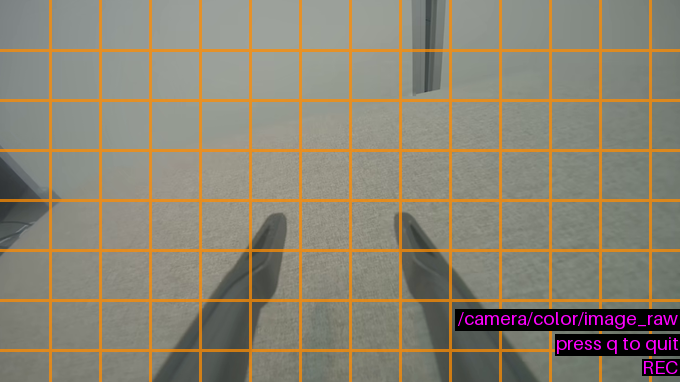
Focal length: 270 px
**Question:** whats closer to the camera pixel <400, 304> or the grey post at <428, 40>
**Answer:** pixel <400, 304>

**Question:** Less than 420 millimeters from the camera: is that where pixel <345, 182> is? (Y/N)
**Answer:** Y

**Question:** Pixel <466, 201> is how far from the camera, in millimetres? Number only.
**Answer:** 163

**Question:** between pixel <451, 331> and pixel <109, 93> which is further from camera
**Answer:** pixel <109, 93>

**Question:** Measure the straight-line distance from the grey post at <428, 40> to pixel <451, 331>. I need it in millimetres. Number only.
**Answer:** 656

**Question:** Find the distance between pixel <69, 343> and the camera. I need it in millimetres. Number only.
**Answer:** 141

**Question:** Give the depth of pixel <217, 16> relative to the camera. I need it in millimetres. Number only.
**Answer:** 512

